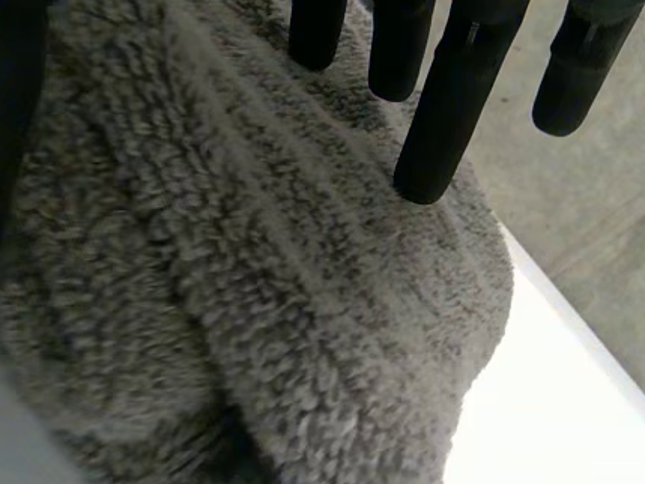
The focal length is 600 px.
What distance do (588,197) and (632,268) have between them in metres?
0.094

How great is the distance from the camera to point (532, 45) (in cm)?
76.0

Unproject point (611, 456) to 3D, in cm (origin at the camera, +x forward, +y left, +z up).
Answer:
(34.2, -16.8, -12.5)

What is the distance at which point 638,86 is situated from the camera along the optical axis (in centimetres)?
68.9

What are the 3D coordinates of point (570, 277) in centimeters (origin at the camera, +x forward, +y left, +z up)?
(70.2, -29.0, -4.2)

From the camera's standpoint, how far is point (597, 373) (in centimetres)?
49.8

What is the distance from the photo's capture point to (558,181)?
72.2 centimetres

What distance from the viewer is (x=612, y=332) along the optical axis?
2.195 feet

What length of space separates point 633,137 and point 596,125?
1.70 inches

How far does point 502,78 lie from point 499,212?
0.561 feet

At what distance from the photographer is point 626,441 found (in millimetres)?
400

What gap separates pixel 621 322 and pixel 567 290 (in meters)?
0.067

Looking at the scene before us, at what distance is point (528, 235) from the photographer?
0.734 m

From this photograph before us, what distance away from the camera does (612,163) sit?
69.3cm

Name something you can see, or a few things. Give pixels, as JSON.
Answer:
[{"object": "grey towel", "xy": [277, 375]}]
